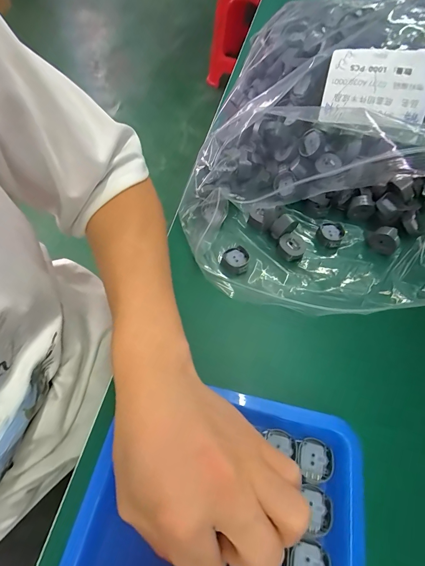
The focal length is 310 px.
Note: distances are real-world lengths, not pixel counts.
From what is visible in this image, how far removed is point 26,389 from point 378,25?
0.450 m

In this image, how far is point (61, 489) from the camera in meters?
0.343

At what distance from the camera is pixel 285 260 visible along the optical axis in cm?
31.4

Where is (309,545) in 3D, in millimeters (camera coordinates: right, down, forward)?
(64, 172, 200)

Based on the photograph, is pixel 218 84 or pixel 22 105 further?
pixel 218 84

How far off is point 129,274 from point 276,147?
22.4 centimetres

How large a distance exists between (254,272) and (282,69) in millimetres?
224

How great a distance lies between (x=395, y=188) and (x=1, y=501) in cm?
49.7

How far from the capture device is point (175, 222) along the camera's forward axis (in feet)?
1.094

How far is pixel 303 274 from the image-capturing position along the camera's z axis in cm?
30.9

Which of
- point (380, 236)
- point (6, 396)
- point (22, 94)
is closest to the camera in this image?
point (22, 94)

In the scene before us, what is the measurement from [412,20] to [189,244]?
0.263 metres

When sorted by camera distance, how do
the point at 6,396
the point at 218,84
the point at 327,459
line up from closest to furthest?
the point at 327,459, the point at 6,396, the point at 218,84

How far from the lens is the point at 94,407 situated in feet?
1.117

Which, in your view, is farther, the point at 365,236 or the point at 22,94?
the point at 365,236

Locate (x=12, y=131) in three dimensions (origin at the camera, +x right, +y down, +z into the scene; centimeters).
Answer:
(-13.2, -10.0, 20.2)

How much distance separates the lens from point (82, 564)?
0.183 metres

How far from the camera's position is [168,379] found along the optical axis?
0.606 feet

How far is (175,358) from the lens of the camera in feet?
0.646

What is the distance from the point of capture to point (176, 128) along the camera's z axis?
5.203 ft

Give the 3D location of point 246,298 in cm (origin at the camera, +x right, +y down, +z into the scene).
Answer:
(3.2, 1.5, 29.5)

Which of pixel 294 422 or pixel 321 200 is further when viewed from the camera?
pixel 321 200

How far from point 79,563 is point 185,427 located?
0.112 meters
